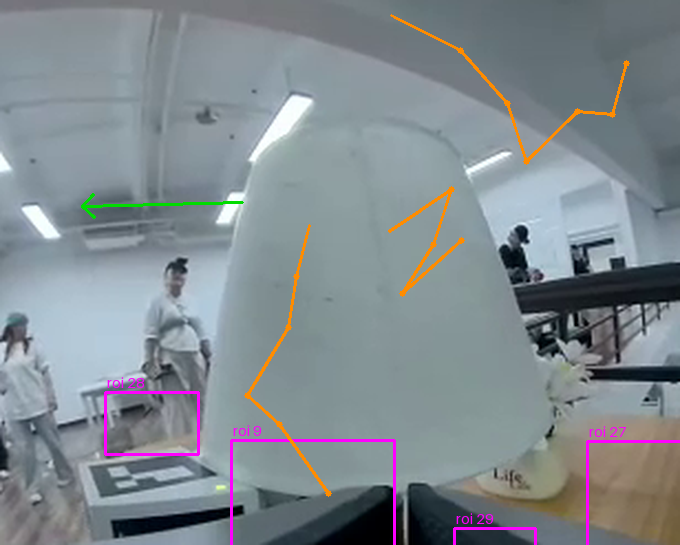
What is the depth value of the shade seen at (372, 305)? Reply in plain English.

From the look of it, the shade seen at (372, 305) is 0.132 meters from the camera.

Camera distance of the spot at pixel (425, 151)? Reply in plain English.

Along the camera's viewing axis, the spot at pixel (425, 151) is 0.159 meters out.

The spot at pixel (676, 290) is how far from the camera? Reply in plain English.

From the lens, the spot at pixel (676, 290) is about 0.462 meters away.

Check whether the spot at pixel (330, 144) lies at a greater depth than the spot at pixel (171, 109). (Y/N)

N

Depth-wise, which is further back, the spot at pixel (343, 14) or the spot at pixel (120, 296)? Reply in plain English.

Comparing how far the spot at pixel (343, 14) and the spot at pixel (120, 296) are from the camera, the farther is the spot at pixel (120, 296).

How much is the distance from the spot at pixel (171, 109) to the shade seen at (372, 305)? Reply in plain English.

The actual distance between the spot at pixel (171, 109) and the shade seen at (372, 305) is close to 4.470 meters.

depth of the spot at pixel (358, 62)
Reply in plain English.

Looking through the camera, the spot at pixel (358, 62) is about 3.441 meters away.

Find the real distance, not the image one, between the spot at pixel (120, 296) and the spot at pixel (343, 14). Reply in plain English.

Going straight from the spot at pixel (120, 296) to the spot at pixel (343, 14) covers 5.824 meters.

